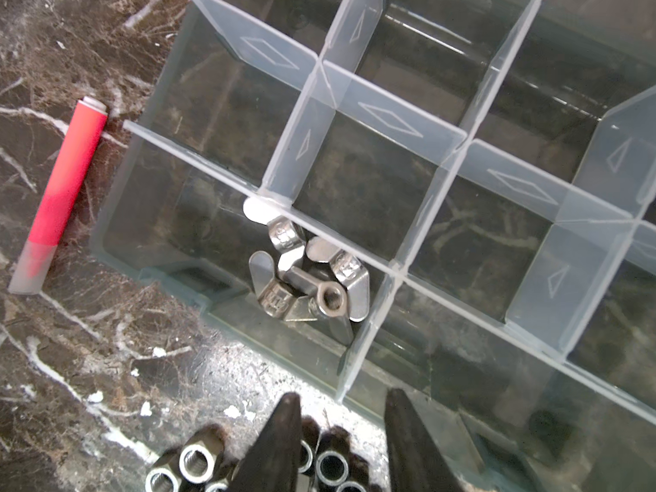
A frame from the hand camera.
Q1. distance from camera to pixel 480,473? Measure in meters.
A1. about 0.134 metres

Q2. Pixel 331,161 is how far from pixel 310,408? Measure in meters.
A2. about 0.150 metres

Q3. Is it more than 0.3 metres from the camera to pixel 310,408?
A3. no

Q4. Tell me the depth offset from pixel 588,343 to pixel 47,109. Measure in meters.
A4. about 0.053 metres

Q5. In this picture, how far from the camera is pixel 560,387? Measure in meters.
A5. about 0.168 metres

